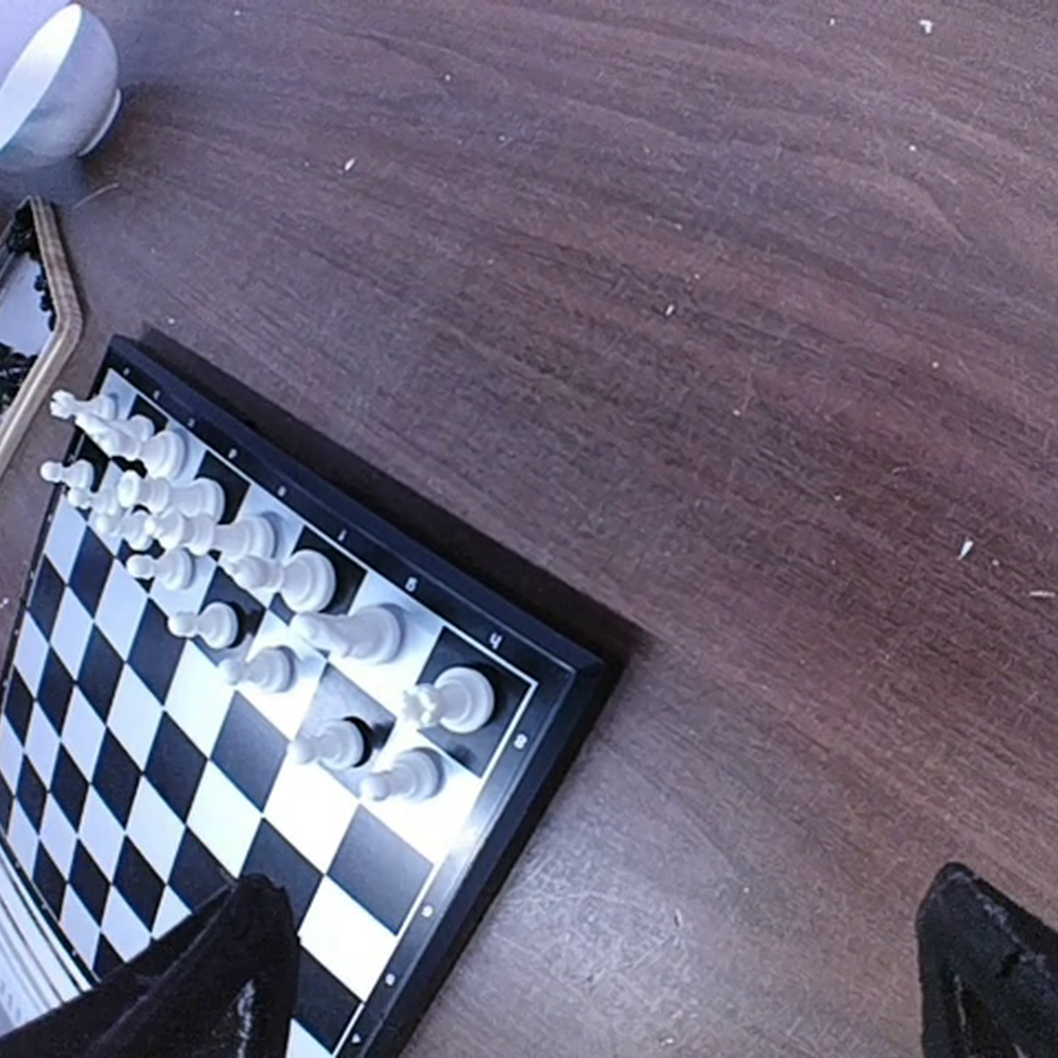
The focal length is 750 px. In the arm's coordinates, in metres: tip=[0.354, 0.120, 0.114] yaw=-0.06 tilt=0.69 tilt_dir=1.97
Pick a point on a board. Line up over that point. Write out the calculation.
Board: pixel (142, 783)
Where the gripper would land: (736, 799)
Gap right in the picture ≈ -0.226 m
Gap up in the picture ≈ -0.015 m (measured parallel to the ground, though from here the point appears above the landing spot)
Picture right, in the arm's axes = (cos(yaw), sin(yaw)) = (cos(-0.06), sin(-0.06)) = (0.998, -0.060)
Picture up, in the arm's axes = (-sin(yaw), cos(yaw)) = (0.060, 0.998)
Move = gap right · picture right + gap up · picture up = -0.226 · (0.998, -0.060) + (-0.015) · (0.060, 0.998) = (-0.226, -0.001) m
Target = tip + move = (0.354, 0.120) + (-0.226, -0.001) = (0.128, 0.119) m
Distance to move = √((-0.226)² + (-0.001)²) = 0.226 m
Lined up before the move (within 0.02 m)? 0.226 ≥ 0.02, so no
